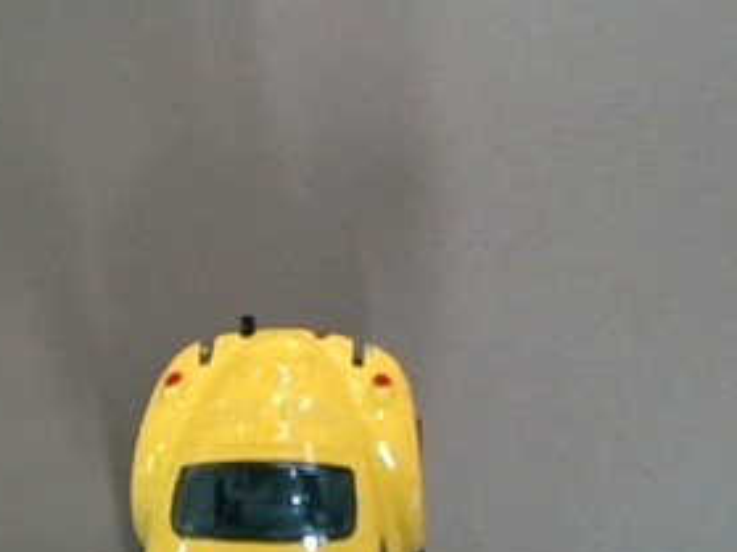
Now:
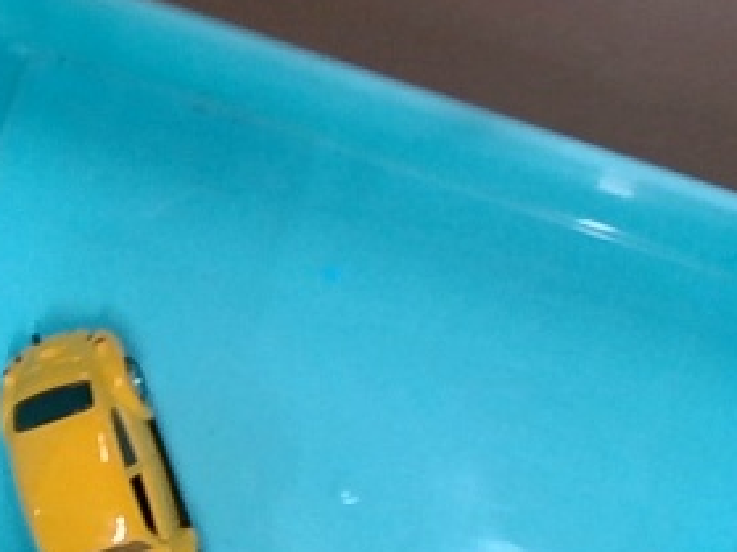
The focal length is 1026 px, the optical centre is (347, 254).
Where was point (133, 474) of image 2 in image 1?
out of view
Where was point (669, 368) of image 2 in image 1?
out of view
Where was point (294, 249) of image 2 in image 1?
out of view
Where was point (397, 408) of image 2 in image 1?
out of view
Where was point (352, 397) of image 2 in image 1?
out of view
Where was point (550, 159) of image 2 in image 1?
out of view
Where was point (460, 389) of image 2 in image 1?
out of view
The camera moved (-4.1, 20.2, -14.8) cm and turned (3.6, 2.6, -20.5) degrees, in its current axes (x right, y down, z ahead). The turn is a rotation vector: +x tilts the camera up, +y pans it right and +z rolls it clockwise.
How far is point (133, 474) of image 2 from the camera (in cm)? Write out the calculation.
Match in image 1: out of view, so can't triangulate
Depth by eye ~ 31.7 cm
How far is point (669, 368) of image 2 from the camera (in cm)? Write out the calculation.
Match in image 1: out of view, so can't triangulate
Depth by eye ~ 34.2 cm
